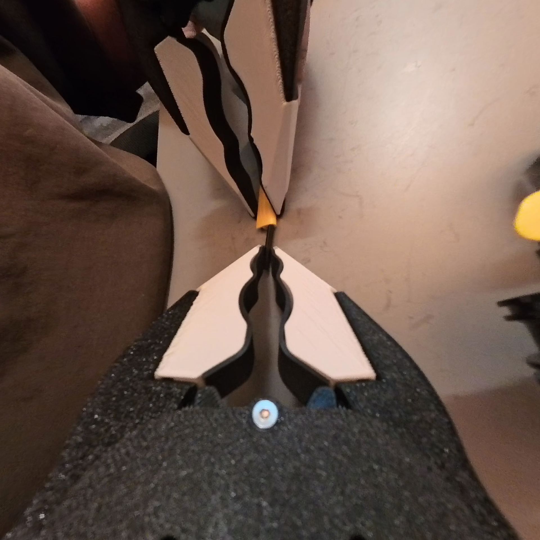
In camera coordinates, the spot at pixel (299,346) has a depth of 7.2 centimeters.
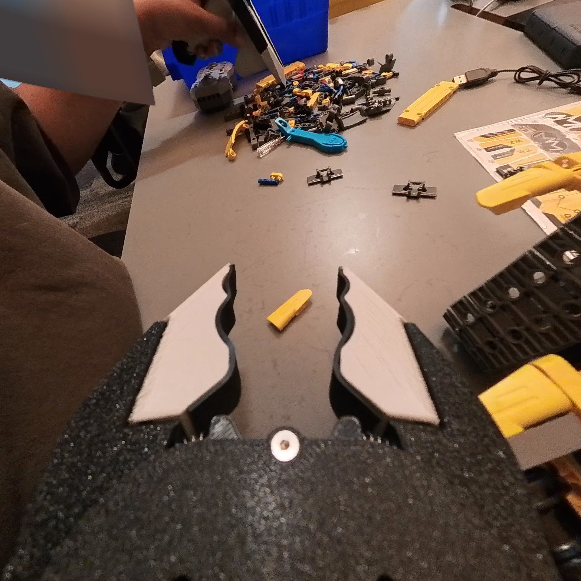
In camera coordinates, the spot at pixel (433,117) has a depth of 28.4 centimeters.
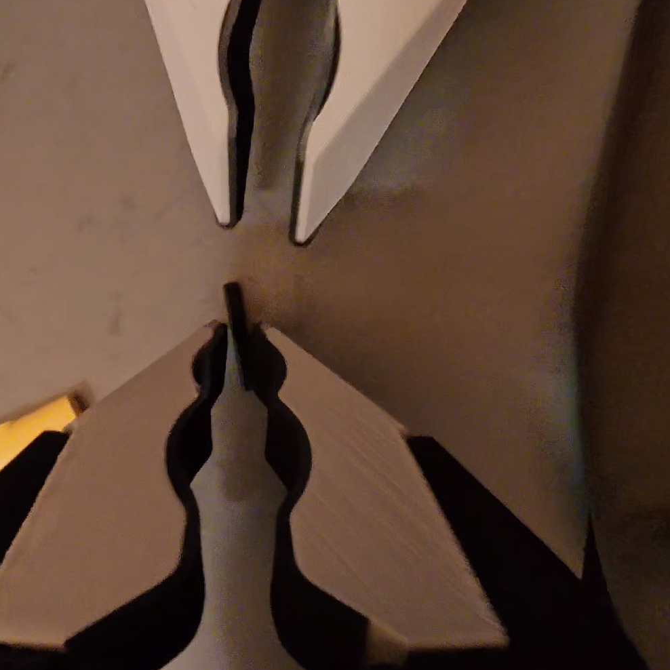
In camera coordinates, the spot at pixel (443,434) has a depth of 16.3 centimeters.
